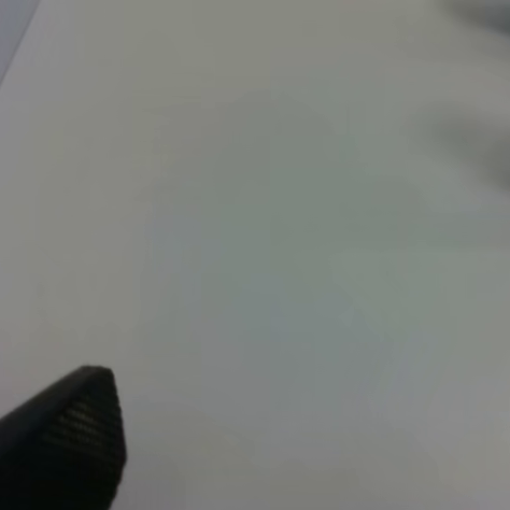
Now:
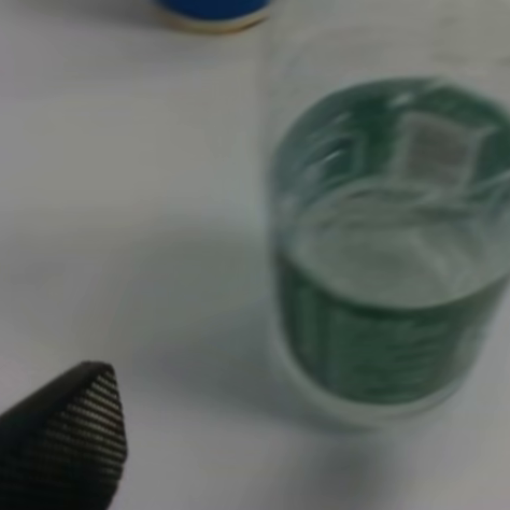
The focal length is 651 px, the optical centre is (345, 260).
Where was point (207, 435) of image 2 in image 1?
out of view
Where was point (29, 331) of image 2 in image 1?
[460, 187]
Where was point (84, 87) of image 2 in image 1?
[475, 102]
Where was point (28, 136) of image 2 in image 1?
[454, 119]
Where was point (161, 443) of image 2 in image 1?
[506, 228]
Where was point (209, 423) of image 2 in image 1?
out of view
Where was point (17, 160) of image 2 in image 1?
[451, 128]
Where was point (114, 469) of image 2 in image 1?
on the gripper
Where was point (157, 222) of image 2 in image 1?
[505, 160]
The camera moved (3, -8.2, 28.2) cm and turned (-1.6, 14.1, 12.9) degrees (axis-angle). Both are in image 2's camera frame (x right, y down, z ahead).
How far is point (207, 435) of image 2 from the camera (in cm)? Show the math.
Match in image 1: out of view, so can't triangulate
Depth ≈ 14.3 cm
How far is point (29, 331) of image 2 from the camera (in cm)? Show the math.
Match in image 1: (460, 187)
Lens distortion: small
Without the rotation = (460, 187) rotated by (1.6, -14.1, -12.9) degrees = (279, 164)
Parallax in x = 279 − 29 = 250 px
Pixels from centre = 279 − 345 = -66 px
Depth = (focal length × move right − pixels from centre × move ahead) ÷ parallax = (651 × 3 − (-66) × 28.2) ÷ 250 = (1953 − (-1861.2)) ÷ 250 = 3814.2 ÷ 250 = 15.3 cm
